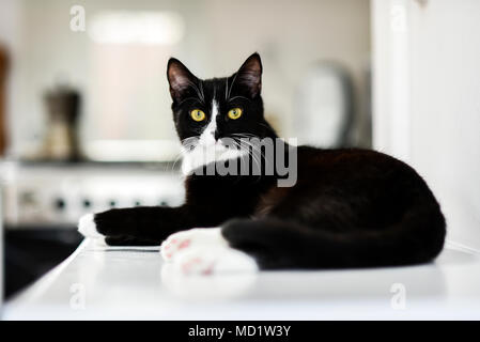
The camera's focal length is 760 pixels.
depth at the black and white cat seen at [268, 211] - 0.891 m.
